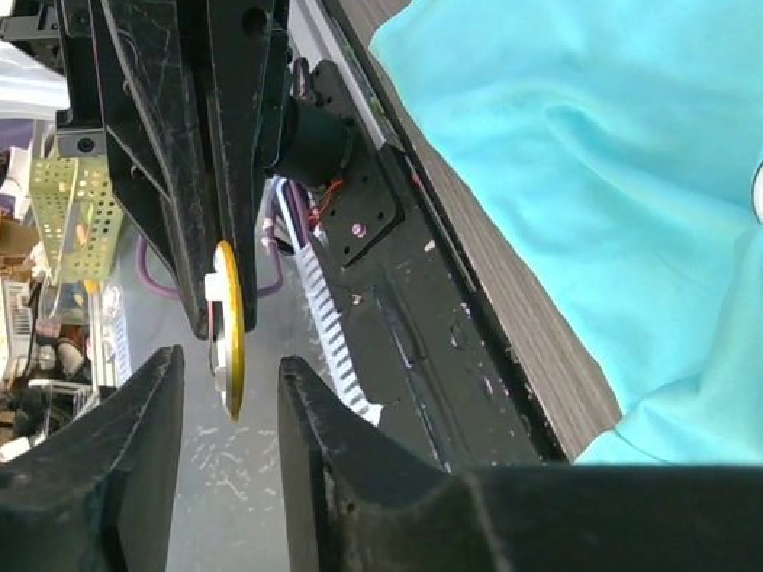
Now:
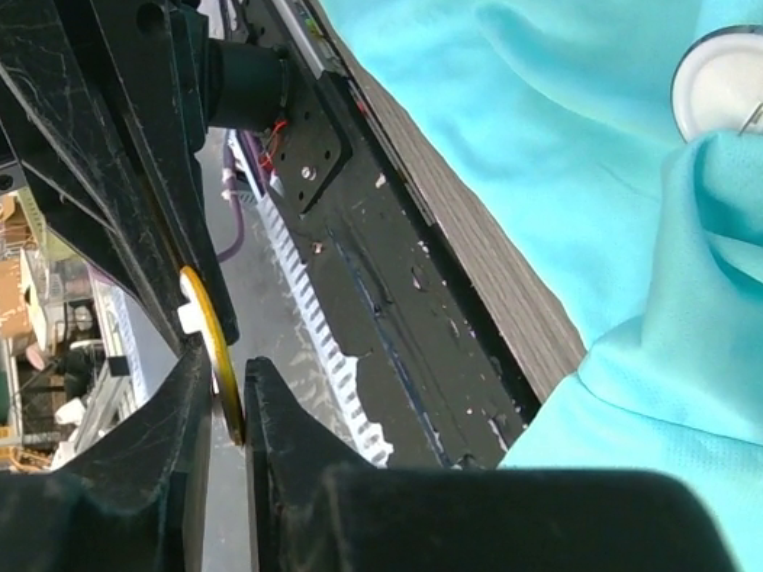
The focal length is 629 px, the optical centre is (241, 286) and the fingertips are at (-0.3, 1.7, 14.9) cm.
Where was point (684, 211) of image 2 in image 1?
[760, 276]
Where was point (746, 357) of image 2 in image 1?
out of view
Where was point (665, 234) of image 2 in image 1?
[735, 296]
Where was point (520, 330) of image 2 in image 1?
[554, 392]
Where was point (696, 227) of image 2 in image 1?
out of view
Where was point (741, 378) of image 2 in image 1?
out of view
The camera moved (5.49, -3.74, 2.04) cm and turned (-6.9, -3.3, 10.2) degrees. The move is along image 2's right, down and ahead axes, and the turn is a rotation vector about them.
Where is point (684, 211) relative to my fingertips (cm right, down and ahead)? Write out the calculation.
Same point in image 1: (760, 276)
Lens distortion: small
Corrected for the turn = (760, 276) rotated by (6.9, 3.3, -10.2) degrees = (817, 95)
Parallax in x = 817 - 684 = 133 px
Pixels from centre = 817 - 241 = 576 px
Depth = (focal length * move right - pixels from centre * move ahead) / parallax = (629 * 5.49 - 576 * 2.04) / 133 = (3453.21 - 1175.04) / 133 = 2278.17 / 133 = 17.1 cm
Right of the camera ~ 12.2 cm
Down from the camera ~ -2.1 cm
Offset = (right, down, depth) - fingertips = (12.2, -2.1, 17.1) - (-0.3, 1.7, 14.9) = (12.5, -3.8, 2.2) cm
Between the fingers? no
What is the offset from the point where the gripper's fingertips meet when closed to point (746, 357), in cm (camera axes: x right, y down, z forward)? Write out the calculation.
Same point in image 1: out of view, so can't triangulate
Estimated depth ~ 18.2 cm
Right of the camera ~ 14.8 cm
Down from the camera ~ 2.1 cm
Offset = (right, down, depth) - fingertips = (14.8, 2.1, 18.2) - (-0.3, 1.7, 14.9) = (15.1, 0.4, 3.3) cm
Between the fingers? no
